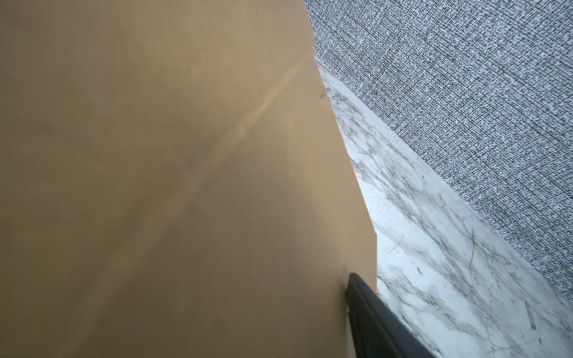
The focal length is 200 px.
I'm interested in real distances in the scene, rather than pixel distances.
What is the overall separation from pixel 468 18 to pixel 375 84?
7.40 inches

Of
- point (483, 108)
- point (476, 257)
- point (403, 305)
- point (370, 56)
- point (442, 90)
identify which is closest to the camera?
point (403, 305)

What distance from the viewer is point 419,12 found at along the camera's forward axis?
16.84 inches

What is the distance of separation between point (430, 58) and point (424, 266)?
41.3 cm

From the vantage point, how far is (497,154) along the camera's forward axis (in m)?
0.405

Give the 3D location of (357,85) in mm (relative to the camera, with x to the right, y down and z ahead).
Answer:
(217, -219, 547)

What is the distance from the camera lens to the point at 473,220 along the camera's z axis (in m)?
0.388

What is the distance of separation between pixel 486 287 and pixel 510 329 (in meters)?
0.045

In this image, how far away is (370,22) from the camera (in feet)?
1.617

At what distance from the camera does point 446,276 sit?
264 millimetres

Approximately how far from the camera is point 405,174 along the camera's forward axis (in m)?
0.381

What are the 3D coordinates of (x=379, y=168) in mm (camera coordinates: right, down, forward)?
(178, -5, 355)

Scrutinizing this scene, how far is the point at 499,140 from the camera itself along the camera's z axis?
0.398m

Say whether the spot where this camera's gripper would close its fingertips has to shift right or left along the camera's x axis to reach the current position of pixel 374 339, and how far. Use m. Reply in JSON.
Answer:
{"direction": "right", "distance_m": 0.035}

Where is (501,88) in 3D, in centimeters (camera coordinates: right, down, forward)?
(42.4, -14.7, 37.9)

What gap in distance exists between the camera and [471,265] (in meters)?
0.299

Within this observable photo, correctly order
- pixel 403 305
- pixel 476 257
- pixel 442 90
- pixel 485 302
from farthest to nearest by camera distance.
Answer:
pixel 442 90 → pixel 476 257 → pixel 485 302 → pixel 403 305

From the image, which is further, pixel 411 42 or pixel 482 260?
pixel 411 42

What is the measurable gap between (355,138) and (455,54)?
0.273 m

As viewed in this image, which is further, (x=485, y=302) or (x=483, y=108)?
(x=483, y=108)

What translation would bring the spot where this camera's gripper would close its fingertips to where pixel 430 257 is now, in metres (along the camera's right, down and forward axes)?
(0.209, 0.060, 0.178)

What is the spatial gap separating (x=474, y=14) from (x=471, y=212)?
0.355 meters

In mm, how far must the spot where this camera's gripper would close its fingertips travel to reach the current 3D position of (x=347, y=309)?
38

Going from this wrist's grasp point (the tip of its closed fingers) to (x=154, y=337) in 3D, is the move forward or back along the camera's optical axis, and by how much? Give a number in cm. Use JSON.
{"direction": "back", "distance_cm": 4.7}

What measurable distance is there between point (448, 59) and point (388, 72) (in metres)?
0.114

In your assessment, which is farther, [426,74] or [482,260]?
[426,74]

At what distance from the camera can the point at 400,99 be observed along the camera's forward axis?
1.611ft
